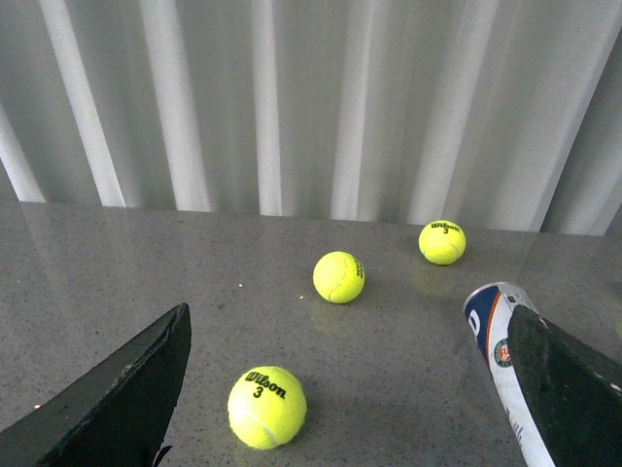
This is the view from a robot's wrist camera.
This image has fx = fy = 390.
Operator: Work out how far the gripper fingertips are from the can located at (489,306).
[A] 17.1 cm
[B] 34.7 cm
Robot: [B] 34.7 cm
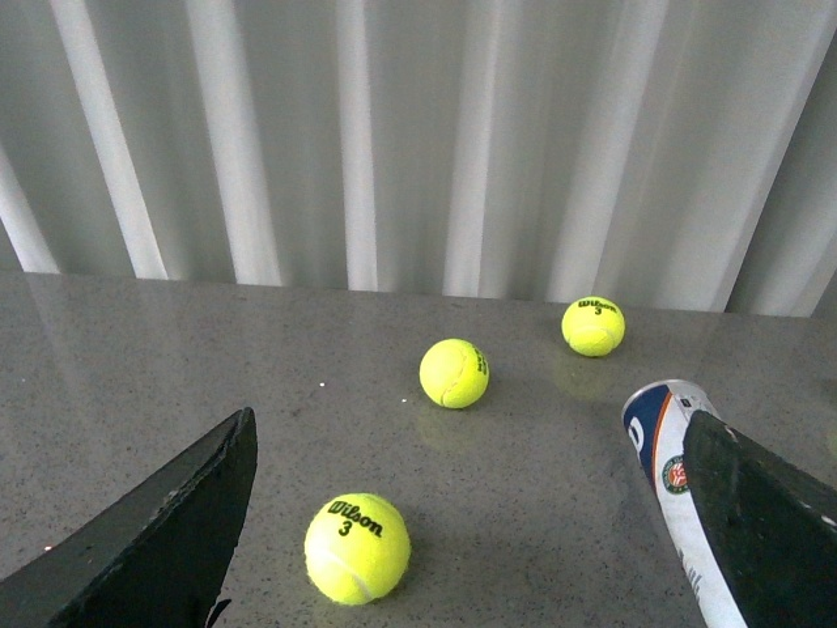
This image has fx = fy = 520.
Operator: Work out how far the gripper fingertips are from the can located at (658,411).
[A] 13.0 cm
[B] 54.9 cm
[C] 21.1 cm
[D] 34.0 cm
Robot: [D] 34.0 cm
